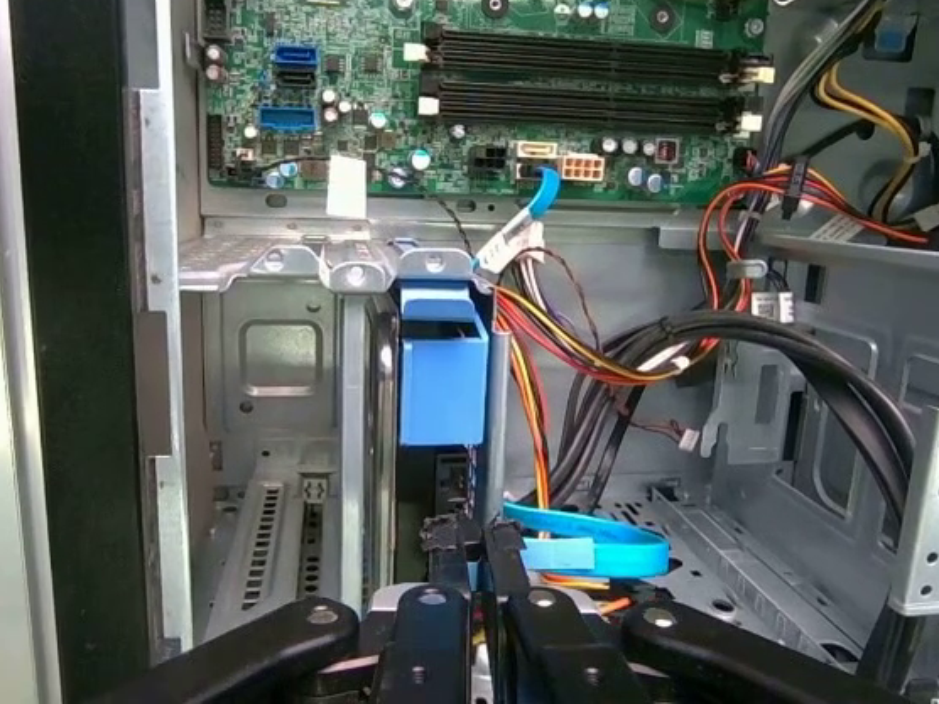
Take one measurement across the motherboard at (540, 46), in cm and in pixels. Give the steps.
Actual size ~ 24.9 cm
Opposite edges: (200, 42), (760, 50)
Apparent size = sqrt((760 - 200)**2 + (50 - 42)**2) = 560 px
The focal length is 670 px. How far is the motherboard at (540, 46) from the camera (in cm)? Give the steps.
Distance = focal length * actual size / apparent size = 670 * 24.9 / 560 = 29.8 cm
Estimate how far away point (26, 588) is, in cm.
32.5
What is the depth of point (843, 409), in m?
0.23
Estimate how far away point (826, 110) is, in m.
0.33
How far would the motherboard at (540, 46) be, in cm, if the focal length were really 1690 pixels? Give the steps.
Distance = focal length * actual size / apparent size = 1690 * 24.9 / 560 = 75.1 cm
